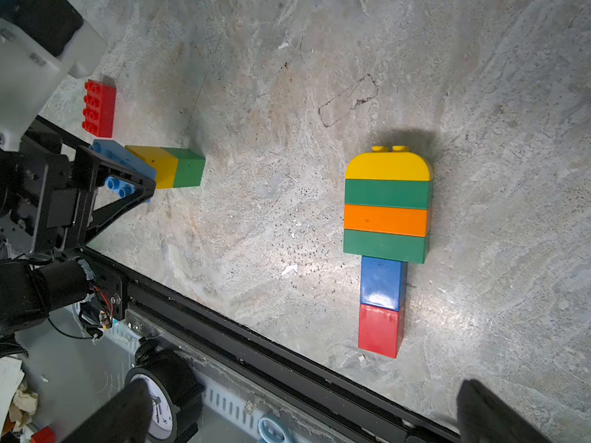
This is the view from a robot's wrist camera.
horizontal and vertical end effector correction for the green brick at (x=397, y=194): Right by 7.1 centimeters, up by 0.4 centimeters.
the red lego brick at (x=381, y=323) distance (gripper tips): 17.1 centimeters.
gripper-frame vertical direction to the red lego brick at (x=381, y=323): Down.
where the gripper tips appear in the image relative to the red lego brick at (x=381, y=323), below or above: Below.
